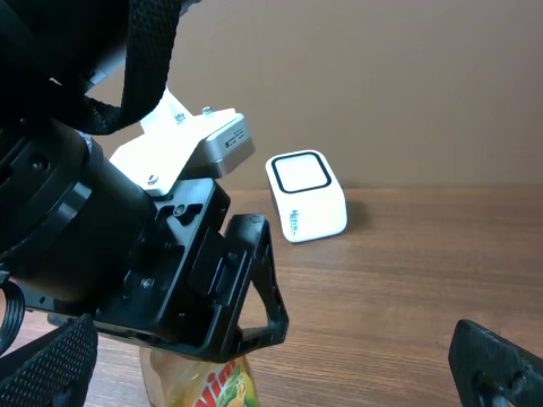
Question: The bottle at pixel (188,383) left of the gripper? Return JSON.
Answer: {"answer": true}

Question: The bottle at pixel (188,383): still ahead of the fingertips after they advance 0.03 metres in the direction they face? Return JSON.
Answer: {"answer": true}

